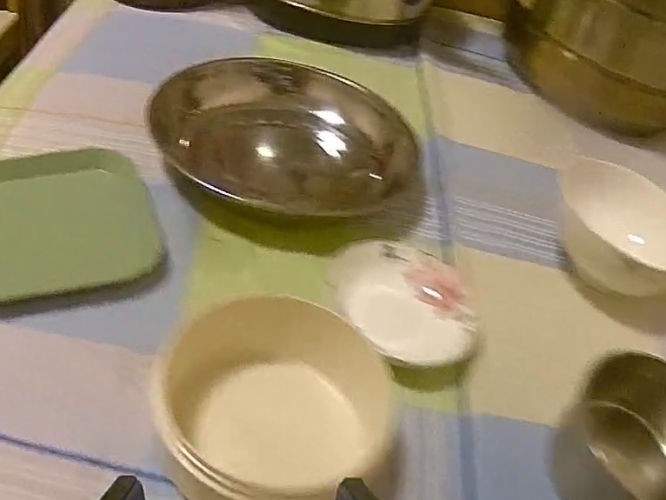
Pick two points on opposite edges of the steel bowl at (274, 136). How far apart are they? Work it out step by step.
Real size: about 20.9 cm
Edges: (149, 111), (418, 165)
Size in pixels = sqrt((418 - 149)^2 + (165 - 111)^2) = 274 px
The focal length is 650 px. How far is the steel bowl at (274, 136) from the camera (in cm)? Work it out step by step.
Depth = focal length * real size / size in pixels = 650 * 20.9 / 274 = 49.6 cm
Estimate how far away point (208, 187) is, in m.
0.419
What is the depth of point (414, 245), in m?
0.457
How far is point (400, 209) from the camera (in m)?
0.482
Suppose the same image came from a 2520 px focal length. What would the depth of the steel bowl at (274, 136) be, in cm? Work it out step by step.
Depth = focal length * real size / size in pixels = 2520 * 20.9 / 274 = 192.2 cm
